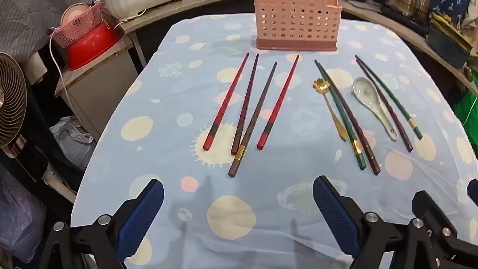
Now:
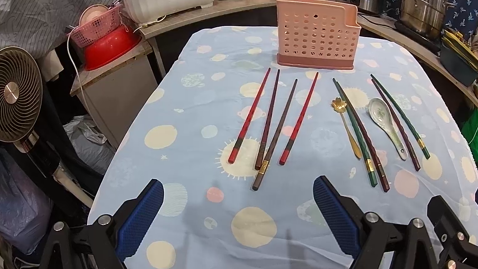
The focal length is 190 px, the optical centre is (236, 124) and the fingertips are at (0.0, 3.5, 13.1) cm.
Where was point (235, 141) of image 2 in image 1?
[211, 127]
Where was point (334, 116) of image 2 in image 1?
[316, 98]
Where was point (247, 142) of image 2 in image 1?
[223, 128]
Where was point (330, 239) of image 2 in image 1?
[315, 229]
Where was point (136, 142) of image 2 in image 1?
[113, 136]
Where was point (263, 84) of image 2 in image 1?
[241, 69]
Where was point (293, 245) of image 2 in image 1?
[275, 235]
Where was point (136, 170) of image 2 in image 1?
[113, 162]
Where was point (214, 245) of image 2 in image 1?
[190, 239]
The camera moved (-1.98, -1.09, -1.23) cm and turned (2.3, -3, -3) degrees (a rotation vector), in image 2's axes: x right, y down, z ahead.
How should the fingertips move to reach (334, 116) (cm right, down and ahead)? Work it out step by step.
In image 1: (316, 98)
Lens distortion: too large to triangulate
Depth by eye ≈ 28.2 cm
Right of the camera ≈ 15.8 cm
Down from the camera ≈ -1.2 cm
From the fingertips = (right, down, depth) - fingertips = (15.8, -1.2, 28.2) - (0.0, 3.5, 13.1) = (15.8, -4.7, 15.1) cm
Is that point where the fingertips would close? no
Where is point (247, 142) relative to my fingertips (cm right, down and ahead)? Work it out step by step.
In image 1: (223, 128)
Lens distortion: too large to triangulate
Depth by eye ≈ 26.5 cm
Right of the camera = (x - centre x) * depth / focal length = (247 - 236) * 26.5 / 190 = 1.5 cm
Down from the camera = (y - centre y) * depth / focal length = (142 - 124) * 26.5 / 190 = 2.5 cm
From the fingertips = (right, down, depth) - fingertips = (1.5, 2.5, 26.5) - (0.0, 3.5, 13.1) = (1.5, -1.0, 13.4) cm
Is that point where the fingertips would close? no
